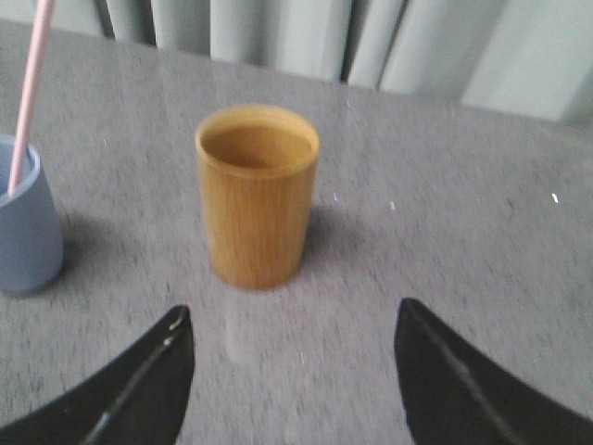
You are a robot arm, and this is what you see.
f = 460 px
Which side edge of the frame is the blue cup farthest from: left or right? right
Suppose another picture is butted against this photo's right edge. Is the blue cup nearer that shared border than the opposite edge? no
